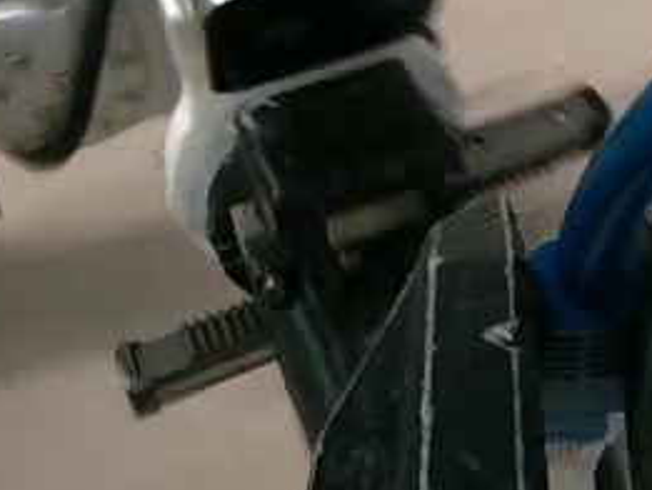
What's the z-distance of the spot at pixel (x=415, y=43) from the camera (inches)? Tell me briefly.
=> Roughly 6.8 inches from the viewpoint.
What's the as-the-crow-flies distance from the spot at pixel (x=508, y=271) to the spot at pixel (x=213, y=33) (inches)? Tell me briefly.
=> The distance is about 3.3 inches.
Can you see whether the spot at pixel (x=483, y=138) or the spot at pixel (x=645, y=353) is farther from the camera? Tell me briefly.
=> My answer is the spot at pixel (x=483, y=138).
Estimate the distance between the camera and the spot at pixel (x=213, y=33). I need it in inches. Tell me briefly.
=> 5.8 inches, roughly.
